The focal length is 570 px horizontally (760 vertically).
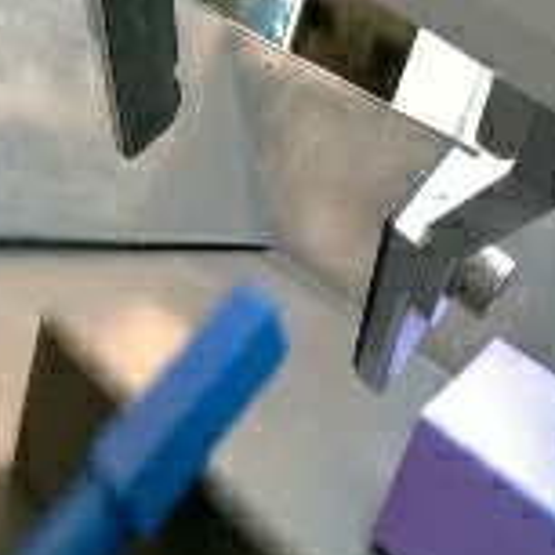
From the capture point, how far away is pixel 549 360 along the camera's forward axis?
50.0 cm

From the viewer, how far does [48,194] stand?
1.191 feet

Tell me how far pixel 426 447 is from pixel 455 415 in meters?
0.026

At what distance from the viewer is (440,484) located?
0.238 m

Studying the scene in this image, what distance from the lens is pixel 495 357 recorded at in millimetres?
390

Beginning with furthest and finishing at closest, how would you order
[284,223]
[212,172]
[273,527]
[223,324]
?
[284,223] > [212,172] > [273,527] > [223,324]

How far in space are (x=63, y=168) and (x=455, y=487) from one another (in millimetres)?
289

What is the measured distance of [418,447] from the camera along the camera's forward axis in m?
0.242

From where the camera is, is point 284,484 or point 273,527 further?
point 284,484

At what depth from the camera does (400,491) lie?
246 millimetres

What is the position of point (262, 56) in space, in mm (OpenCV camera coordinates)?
(-17, -180, 637)

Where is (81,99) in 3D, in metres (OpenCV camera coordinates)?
(-0.144, -0.098, 0.414)

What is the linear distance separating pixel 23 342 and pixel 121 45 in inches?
6.03

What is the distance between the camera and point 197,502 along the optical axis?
0.473ft

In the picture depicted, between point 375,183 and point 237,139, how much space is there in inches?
5.74

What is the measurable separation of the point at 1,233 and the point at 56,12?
0.157 meters

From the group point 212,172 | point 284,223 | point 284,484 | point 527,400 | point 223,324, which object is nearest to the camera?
point 223,324

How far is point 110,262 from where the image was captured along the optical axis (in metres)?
0.385

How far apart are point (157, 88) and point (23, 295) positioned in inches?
6.82

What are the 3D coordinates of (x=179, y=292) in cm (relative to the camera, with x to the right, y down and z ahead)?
(-7.0, 0.8, 40.1)

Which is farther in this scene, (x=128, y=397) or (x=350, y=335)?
(x=350, y=335)

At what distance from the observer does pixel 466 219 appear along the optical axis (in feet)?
0.319

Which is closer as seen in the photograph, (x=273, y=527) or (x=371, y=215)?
(x=273, y=527)
